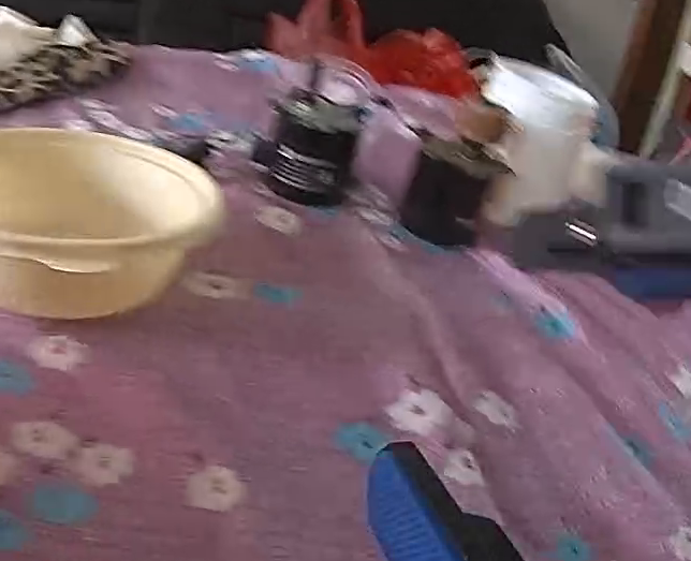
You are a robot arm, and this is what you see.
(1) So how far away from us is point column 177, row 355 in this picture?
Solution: That's 0.272 metres.
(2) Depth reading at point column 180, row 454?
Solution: Around 0.231 metres.
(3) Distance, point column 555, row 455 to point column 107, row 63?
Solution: I'd say 0.465 metres.
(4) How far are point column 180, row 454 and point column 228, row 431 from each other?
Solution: Roughly 0.022 metres in a straight line.
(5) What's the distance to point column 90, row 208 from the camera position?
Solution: Depth: 0.331 metres.
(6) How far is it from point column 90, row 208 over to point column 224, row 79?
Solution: About 0.292 metres.
